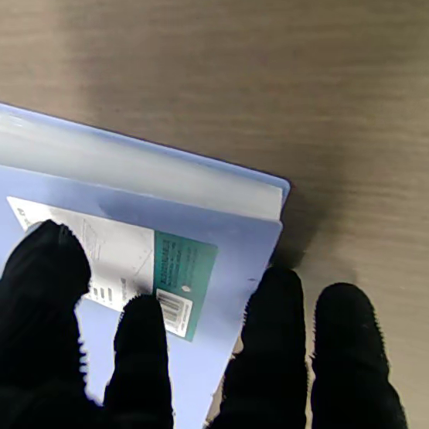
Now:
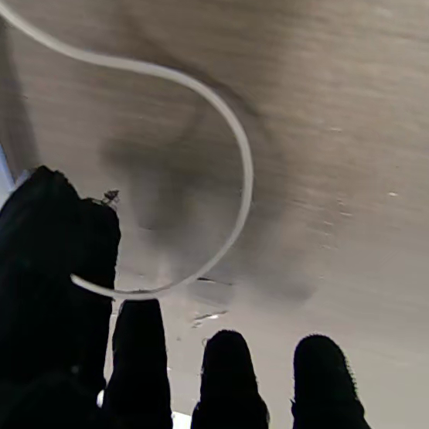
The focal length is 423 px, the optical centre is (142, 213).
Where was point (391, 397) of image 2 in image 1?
out of view
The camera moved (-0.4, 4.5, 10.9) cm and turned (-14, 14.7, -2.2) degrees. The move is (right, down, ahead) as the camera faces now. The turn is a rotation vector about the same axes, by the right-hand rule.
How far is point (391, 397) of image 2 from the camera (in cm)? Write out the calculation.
Match in image 1: out of view, so can't triangulate
Depth by eye ≈ 24.1 cm
